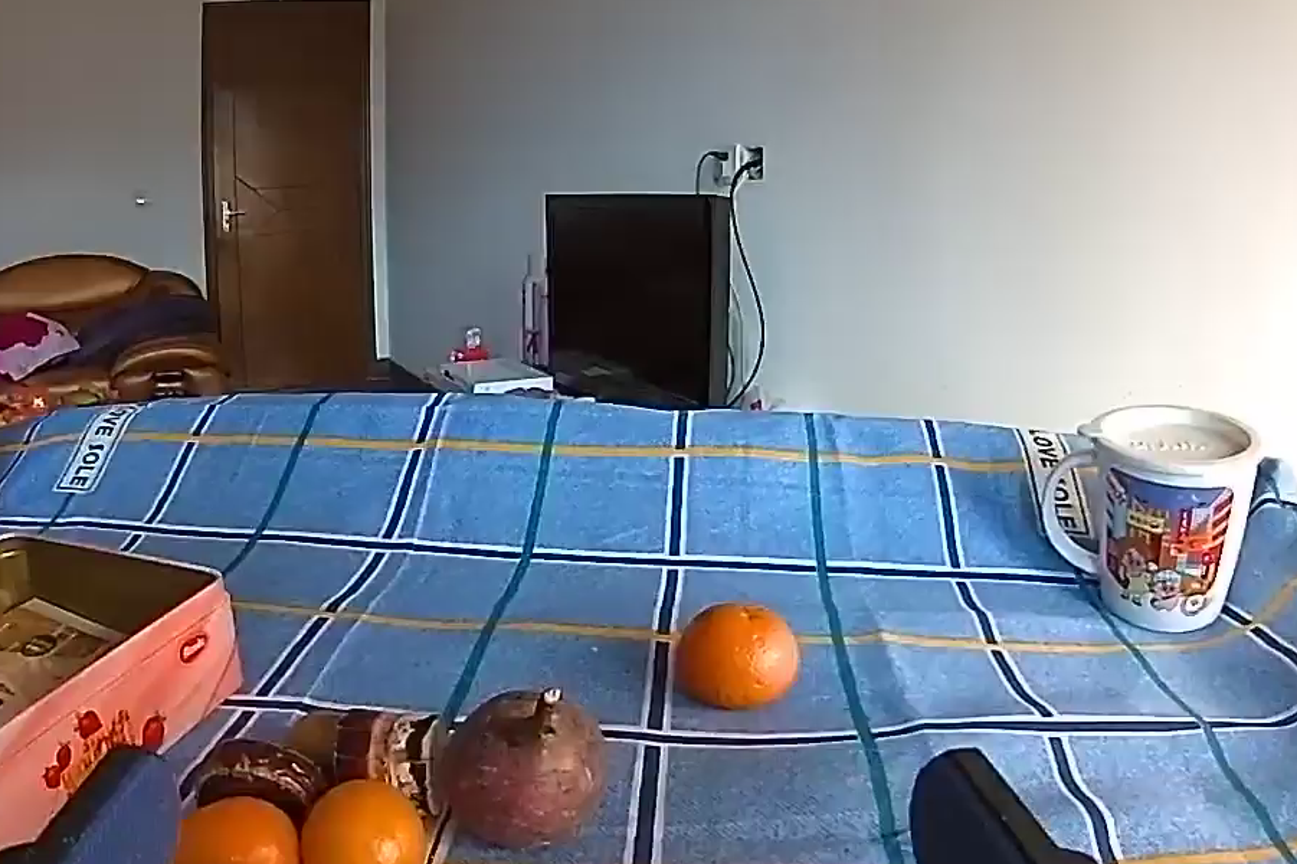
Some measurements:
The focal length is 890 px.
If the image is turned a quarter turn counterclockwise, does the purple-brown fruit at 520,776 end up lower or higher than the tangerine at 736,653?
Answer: lower
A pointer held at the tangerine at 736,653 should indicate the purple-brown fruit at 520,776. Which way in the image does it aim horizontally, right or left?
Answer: left
